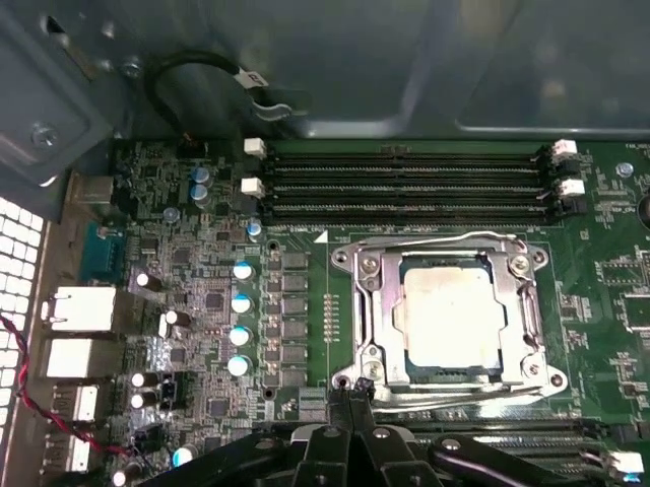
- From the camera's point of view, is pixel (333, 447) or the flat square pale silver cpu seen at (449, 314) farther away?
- The more distant is the flat square pale silver cpu seen at (449, 314).
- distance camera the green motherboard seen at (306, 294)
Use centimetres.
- Its depth is about 18.7 centimetres.
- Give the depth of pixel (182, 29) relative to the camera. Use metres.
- Estimated at 0.142 metres.
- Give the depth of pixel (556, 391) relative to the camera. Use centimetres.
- It's 17.6 centimetres away.
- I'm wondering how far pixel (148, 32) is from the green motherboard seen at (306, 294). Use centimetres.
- I get 12.1 centimetres.
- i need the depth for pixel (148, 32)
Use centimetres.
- Around 14.3 centimetres.
